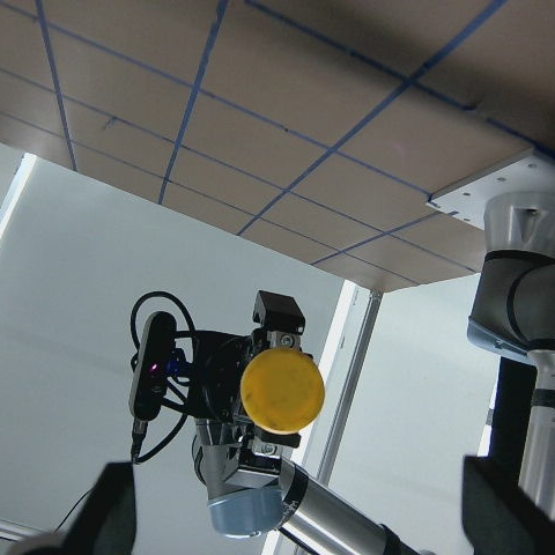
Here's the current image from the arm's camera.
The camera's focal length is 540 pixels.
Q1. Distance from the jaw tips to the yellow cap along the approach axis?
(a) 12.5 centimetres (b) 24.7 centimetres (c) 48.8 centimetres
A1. a

